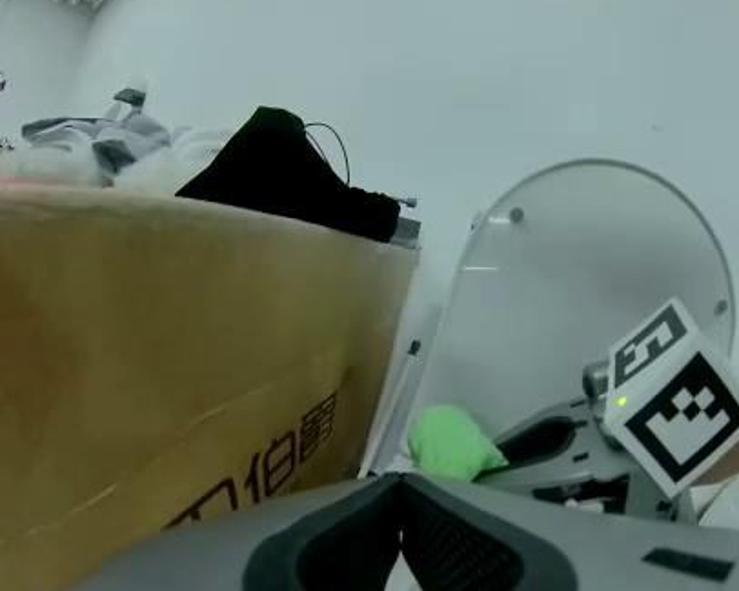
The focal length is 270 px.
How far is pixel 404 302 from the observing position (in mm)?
543

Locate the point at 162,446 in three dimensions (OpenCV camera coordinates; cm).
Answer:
(-11.7, 7.9, 11.9)

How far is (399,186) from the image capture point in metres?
0.55

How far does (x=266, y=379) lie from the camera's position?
200 millimetres

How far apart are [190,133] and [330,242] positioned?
20.7 cm

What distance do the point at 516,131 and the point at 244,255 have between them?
1.785 ft

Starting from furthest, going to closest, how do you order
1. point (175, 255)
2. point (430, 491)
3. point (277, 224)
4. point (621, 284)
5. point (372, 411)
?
point (372, 411)
point (621, 284)
point (277, 224)
point (175, 255)
point (430, 491)

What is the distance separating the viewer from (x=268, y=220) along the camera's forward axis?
0.499 feet

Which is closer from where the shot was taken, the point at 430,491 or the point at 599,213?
the point at 430,491

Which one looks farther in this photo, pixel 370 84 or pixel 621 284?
pixel 370 84

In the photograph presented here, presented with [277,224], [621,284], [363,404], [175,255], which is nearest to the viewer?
[175,255]

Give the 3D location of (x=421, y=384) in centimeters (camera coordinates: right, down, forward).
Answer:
(5.9, 10.2, 29.7)

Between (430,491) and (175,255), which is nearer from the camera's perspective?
(430,491)

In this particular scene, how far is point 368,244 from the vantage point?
0.970 ft

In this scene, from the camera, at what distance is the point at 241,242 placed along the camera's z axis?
139 mm

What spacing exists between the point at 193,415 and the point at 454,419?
0.18 metres

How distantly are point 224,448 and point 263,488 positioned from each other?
92 millimetres

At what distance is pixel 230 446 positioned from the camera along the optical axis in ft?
0.57

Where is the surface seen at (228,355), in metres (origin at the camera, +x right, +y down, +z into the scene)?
(-0.086, 0.034, 0.155)

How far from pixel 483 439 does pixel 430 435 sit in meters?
0.04

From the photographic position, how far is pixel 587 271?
237 millimetres

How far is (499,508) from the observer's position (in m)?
0.06

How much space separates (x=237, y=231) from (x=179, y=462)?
5.50 inches
